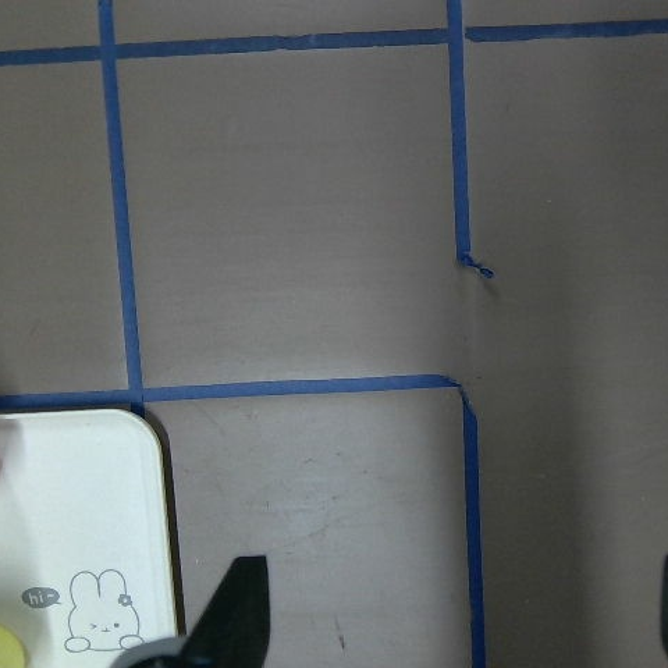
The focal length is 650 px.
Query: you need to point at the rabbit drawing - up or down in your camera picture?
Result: down
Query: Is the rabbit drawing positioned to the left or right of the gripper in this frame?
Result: left
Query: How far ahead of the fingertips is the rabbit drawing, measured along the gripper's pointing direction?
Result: about 11.7 in
